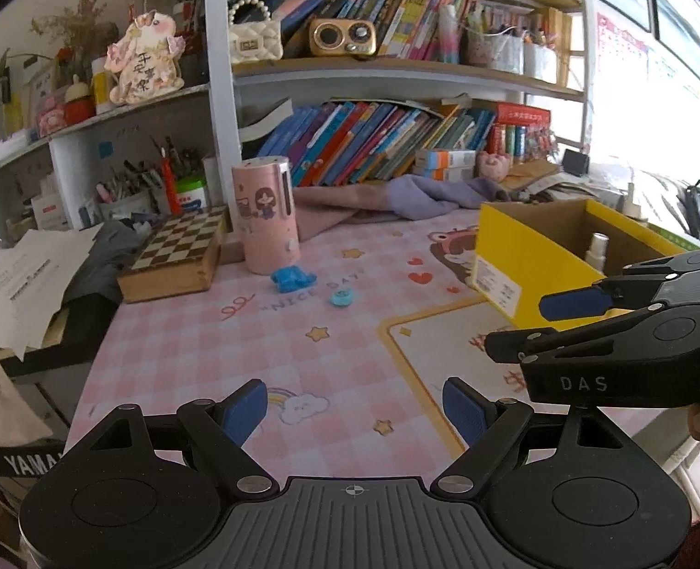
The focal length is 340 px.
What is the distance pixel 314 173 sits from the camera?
0.738 metres

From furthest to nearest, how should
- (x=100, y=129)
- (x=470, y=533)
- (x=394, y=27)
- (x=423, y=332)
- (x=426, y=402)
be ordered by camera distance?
(x=100, y=129) → (x=394, y=27) → (x=423, y=332) → (x=426, y=402) → (x=470, y=533)

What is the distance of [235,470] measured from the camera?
0.062 meters

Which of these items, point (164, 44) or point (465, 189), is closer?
point (164, 44)

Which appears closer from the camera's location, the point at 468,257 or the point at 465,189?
the point at 468,257

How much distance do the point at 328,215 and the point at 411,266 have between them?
0.209 m

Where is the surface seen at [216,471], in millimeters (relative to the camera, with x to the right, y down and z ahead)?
(-29, 39, 61)

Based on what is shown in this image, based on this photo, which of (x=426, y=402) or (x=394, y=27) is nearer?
(x=426, y=402)

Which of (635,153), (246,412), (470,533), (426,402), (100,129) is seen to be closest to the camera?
(470,533)

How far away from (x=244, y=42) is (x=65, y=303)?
55.2cm

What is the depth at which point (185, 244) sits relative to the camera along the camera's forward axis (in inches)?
19.85

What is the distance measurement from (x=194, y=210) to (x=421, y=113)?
562mm

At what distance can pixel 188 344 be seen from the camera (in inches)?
14.67

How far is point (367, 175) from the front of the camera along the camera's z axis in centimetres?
78.5

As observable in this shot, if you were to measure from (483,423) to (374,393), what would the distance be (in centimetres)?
22.1

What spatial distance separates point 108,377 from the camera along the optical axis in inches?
12.67

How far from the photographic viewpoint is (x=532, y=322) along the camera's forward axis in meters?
0.346

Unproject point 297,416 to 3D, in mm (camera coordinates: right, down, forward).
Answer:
(-47, 116, 286)

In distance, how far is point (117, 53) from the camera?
403mm

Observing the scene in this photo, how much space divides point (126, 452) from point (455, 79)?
0.903 m

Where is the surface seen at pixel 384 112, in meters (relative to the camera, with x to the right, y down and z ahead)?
(0.078, -0.393, 0.713)

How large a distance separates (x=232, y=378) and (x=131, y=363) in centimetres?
14.2

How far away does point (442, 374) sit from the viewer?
1.053 feet
